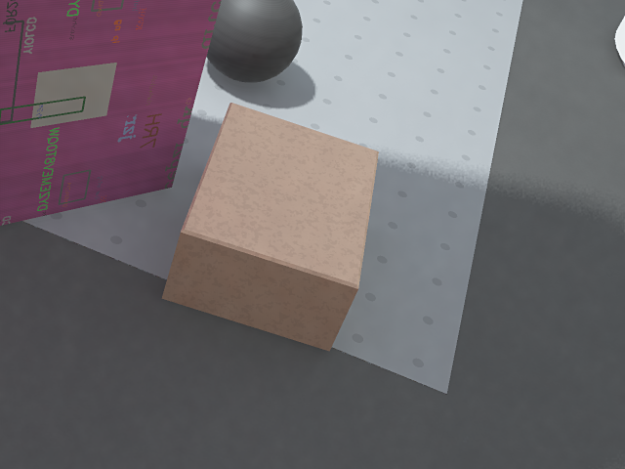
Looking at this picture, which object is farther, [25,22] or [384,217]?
[384,217]

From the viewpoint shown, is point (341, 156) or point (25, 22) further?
point (341, 156)

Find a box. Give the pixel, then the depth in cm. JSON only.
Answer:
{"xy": [276, 229], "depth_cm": 28.4}

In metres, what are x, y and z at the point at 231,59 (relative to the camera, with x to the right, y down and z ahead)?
(-0.030, -0.065, 0.366)

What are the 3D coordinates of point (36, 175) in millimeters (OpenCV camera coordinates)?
(-80, -17, 287)

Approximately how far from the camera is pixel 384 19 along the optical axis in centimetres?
46.3

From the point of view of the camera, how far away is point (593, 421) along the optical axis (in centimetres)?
30.7

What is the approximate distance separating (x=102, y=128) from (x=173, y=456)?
0.325 feet

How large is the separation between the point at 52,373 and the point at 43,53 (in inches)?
3.31

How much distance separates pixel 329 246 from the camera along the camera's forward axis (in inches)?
11.24

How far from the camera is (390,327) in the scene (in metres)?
0.310

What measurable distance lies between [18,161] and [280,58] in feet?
0.407

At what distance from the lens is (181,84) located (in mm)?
297

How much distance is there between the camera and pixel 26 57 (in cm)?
25.5

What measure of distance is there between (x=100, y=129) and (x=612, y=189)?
22.4cm

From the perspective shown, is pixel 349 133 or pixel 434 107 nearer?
pixel 349 133

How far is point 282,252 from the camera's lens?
27.8cm

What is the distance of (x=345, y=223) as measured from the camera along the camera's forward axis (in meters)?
0.296
